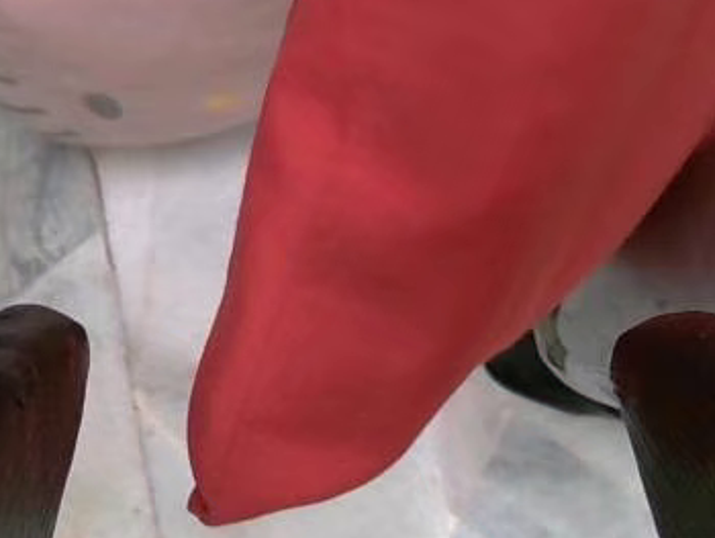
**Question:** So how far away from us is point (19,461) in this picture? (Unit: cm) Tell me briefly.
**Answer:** About 7.3 cm from the camera.

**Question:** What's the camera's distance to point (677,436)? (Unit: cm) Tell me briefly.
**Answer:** Somewhere near 8.7 cm.

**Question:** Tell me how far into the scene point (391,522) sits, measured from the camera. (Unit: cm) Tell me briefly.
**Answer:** I'd say 67.7 cm.

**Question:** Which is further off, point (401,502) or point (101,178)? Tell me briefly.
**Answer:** Point (101,178) sits farther back.

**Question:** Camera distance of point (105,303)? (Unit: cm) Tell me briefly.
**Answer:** Roughly 76.4 cm from the viewpoint.

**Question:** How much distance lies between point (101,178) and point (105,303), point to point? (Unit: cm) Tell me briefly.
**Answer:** approx 12.0 cm

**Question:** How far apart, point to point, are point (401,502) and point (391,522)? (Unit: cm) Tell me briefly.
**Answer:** I'd say 1.9 cm.

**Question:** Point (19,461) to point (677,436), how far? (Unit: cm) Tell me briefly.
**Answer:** That's roughly 6.5 cm.

